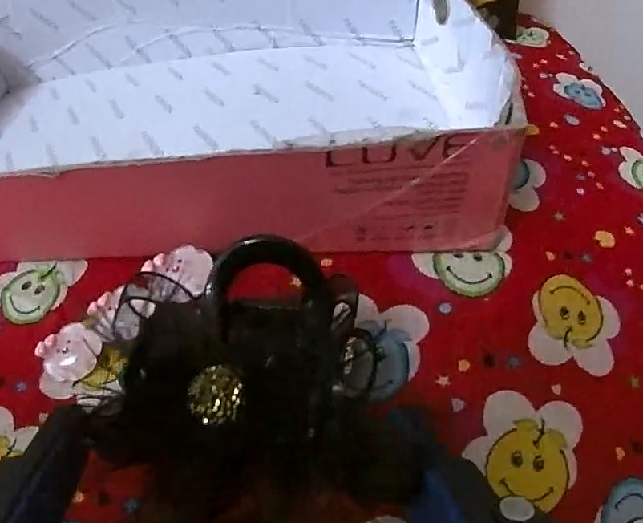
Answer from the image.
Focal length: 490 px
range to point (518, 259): 169 mm
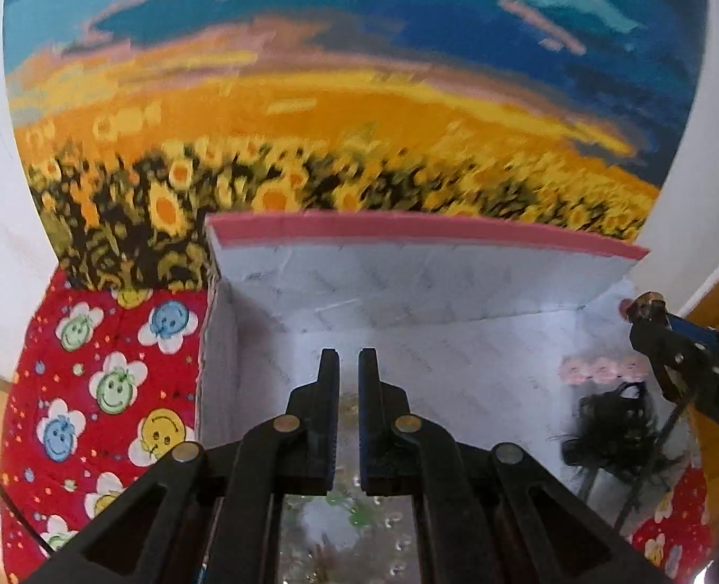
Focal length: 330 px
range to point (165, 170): 134 mm
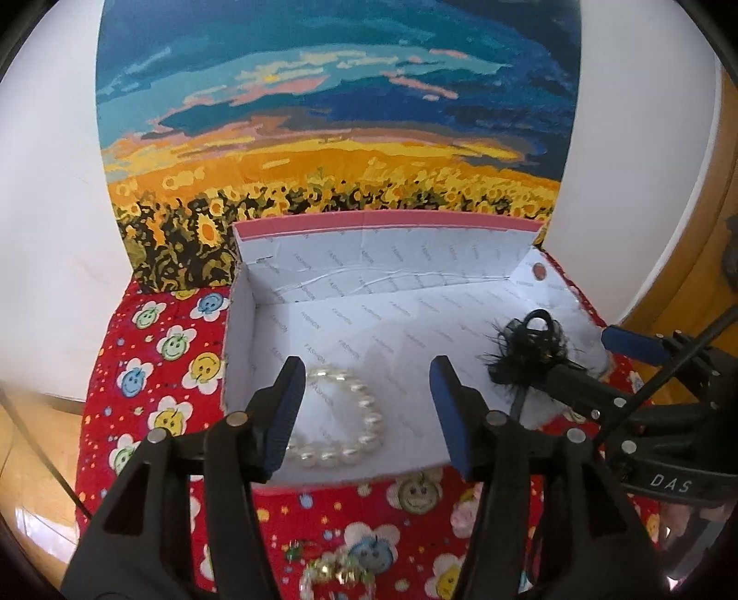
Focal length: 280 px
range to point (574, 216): 360 mm
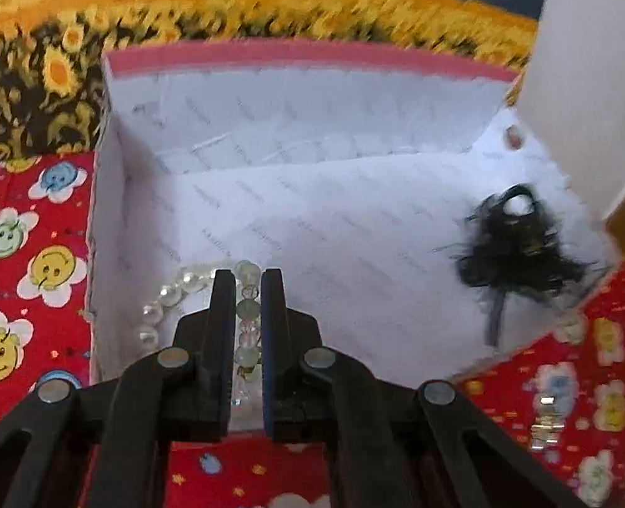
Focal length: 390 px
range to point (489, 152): 282 mm
